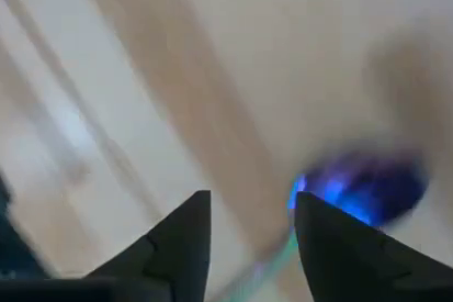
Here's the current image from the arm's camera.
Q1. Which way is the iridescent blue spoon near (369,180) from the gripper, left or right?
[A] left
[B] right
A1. [B]

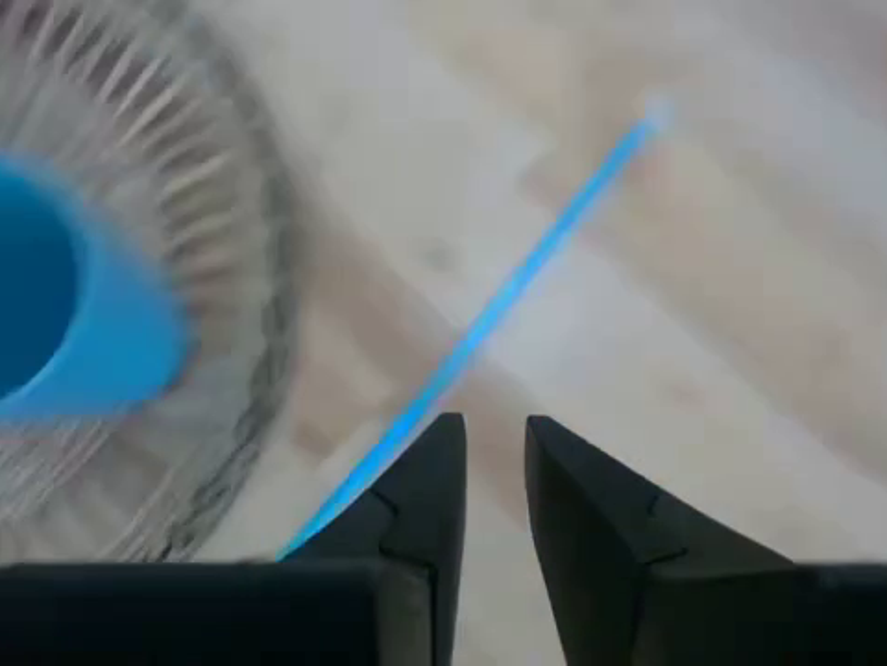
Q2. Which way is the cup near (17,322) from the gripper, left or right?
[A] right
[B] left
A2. [B]

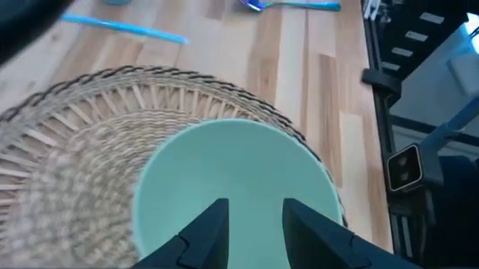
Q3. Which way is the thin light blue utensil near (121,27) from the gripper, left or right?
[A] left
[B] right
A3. [A]

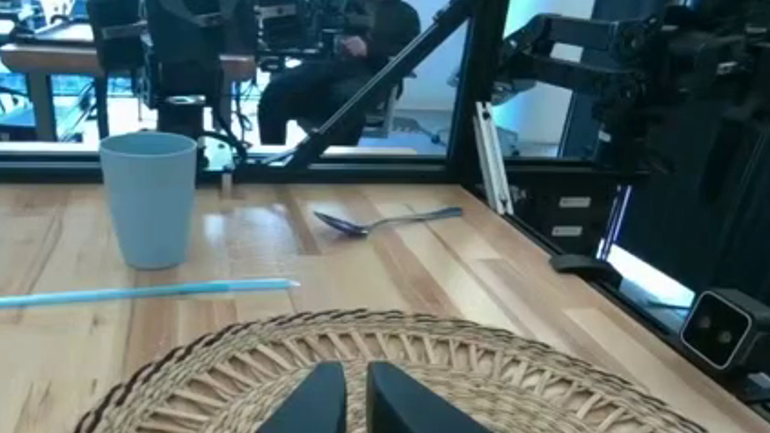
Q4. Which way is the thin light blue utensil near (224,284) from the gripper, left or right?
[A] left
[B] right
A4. [A]

